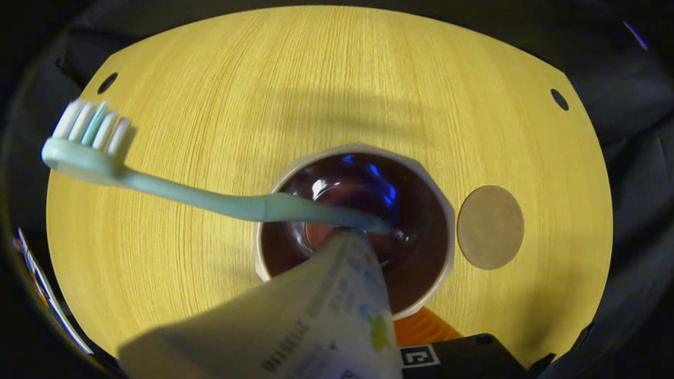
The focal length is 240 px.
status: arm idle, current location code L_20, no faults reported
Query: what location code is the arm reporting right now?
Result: it's reporting location code L_20.
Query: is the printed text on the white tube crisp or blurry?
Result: pretty blurry
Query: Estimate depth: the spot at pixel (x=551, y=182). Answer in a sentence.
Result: It's 27.4 centimetres away.
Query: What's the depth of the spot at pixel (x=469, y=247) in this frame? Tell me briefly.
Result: Approximately 23.4 centimetres.
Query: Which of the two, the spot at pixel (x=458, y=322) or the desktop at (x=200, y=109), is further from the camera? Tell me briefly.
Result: Farther: the desktop at (x=200, y=109)
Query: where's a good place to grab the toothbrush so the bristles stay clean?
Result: by the handle, away from the bristles
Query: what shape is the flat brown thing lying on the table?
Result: it's round, like a disc.
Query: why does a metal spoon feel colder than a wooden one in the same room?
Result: metal conducts heat away from your hand faster than wood does.
